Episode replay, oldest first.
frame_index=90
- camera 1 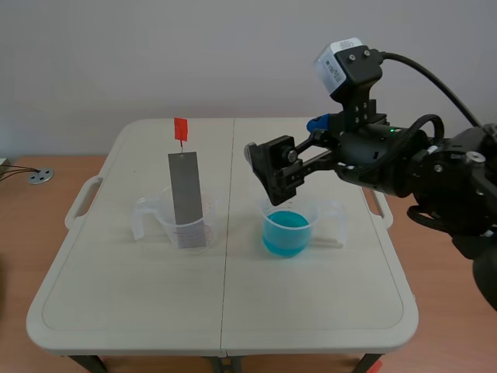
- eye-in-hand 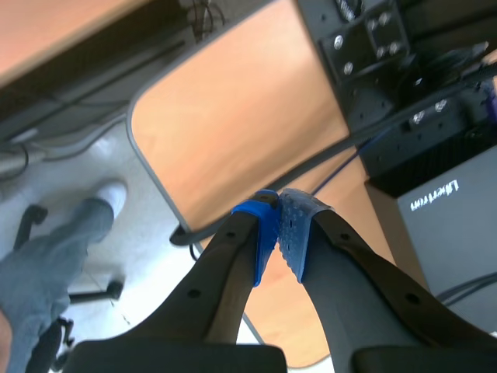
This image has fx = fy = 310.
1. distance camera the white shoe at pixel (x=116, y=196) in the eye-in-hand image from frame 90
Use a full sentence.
The camera is separated from the white shoe at pixel (x=116, y=196) in the eye-in-hand image from frame 90 by 104.3 centimetres.
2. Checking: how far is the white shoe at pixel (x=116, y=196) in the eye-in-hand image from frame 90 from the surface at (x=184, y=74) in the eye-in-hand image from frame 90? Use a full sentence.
The real-world distance between the white shoe at pixel (x=116, y=196) in the eye-in-hand image from frame 90 and the surface at (x=184, y=74) in the eye-in-hand image from frame 90 is approximately 81.3 centimetres.
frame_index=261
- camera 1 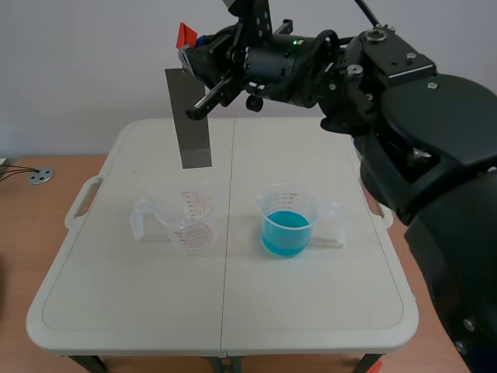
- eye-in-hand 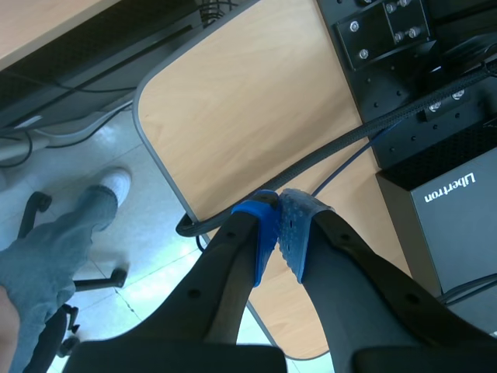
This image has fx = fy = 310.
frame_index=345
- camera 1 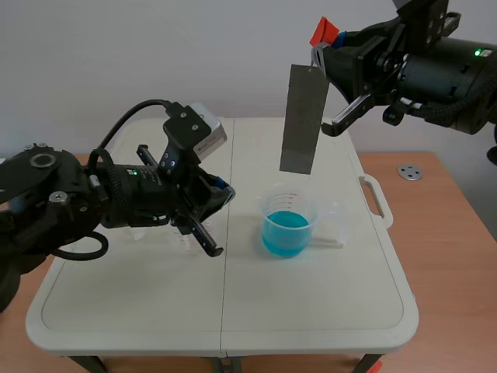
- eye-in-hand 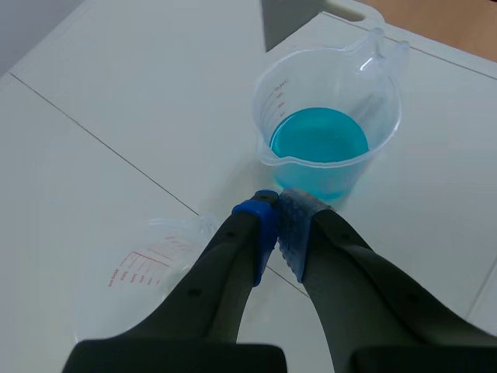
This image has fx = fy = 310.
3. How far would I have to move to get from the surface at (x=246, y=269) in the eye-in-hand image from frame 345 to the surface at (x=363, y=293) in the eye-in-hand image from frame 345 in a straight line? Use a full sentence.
The surface at (x=246, y=269) in the eye-in-hand image from frame 345 and the surface at (x=363, y=293) in the eye-in-hand image from frame 345 are 3.5 centimetres apart.
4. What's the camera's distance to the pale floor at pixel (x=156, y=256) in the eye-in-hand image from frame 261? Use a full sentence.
The pale floor at pixel (x=156, y=256) in the eye-in-hand image from frame 261 lies at roughly 117.0 centimetres from the camera.
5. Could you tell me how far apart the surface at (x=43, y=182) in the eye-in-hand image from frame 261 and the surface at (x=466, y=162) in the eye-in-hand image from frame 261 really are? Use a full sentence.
As the crow flies, the surface at (x=43, y=182) in the eye-in-hand image from frame 261 to the surface at (x=466, y=162) in the eye-in-hand image from frame 261 is 120.6 centimetres.
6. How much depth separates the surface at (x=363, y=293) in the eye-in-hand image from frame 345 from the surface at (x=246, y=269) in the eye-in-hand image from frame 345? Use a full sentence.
Subtracting the depth of the surface at (x=363, y=293) in the eye-in-hand image from frame 345 from that of the surface at (x=246, y=269) in the eye-in-hand image from frame 345 gives 2.1 centimetres.
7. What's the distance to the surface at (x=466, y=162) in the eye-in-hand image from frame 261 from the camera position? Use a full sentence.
The distance between the lens and the surface at (x=466, y=162) in the eye-in-hand image from frame 261 is 31.9 centimetres.
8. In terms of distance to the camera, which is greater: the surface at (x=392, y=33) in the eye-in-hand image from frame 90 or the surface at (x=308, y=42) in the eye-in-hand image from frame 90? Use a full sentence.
Out of the surface at (x=392, y=33) in the eye-in-hand image from frame 90 and the surface at (x=308, y=42) in the eye-in-hand image from frame 90, the one further from the camera is the surface at (x=308, y=42) in the eye-in-hand image from frame 90.
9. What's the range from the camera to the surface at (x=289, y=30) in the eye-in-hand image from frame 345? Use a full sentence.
The depth of the surface at (x=289, y=30) in the eye-in-hand image from frame 345 is 33.1 centimetres.
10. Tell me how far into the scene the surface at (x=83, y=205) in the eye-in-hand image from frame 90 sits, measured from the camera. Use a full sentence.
The surface at (x=83, y=205) in the eye-in-hand image from frame 90 sits 101.1 centimetres from the camera.
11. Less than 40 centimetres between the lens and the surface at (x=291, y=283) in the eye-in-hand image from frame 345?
Yes.
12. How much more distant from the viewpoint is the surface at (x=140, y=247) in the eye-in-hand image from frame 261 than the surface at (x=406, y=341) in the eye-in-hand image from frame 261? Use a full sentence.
Seen from the camera, the surface at (x=140, y=247) in the eye-in-hand image from frame 261 lies further off than the surface at (x=406, y=341) in the eye-in-hand image from frame 261 by about 109.6 centimetres.
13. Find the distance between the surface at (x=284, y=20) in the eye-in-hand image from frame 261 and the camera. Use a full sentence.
The surface at (x=284, y=20) in the eye-in-hand image from frame 261 has a depth from the camera of 32.8 centimetres.
